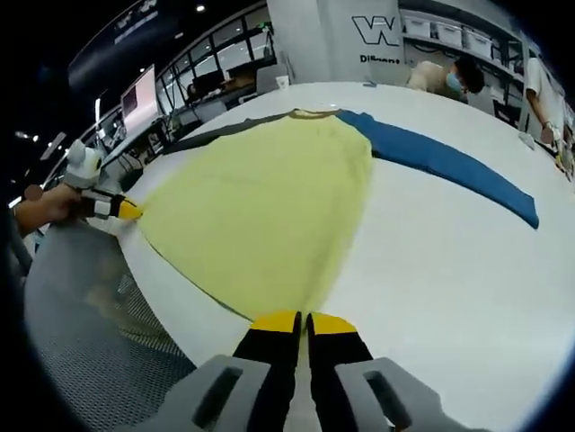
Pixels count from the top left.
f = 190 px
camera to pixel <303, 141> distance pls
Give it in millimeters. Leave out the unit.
299
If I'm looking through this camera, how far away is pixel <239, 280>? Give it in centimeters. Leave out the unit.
15.1
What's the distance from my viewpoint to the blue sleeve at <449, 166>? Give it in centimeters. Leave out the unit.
19.9
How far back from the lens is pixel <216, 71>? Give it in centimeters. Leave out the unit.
207.9
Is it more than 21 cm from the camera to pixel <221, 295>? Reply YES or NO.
NO.
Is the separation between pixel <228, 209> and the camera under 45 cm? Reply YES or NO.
YES.
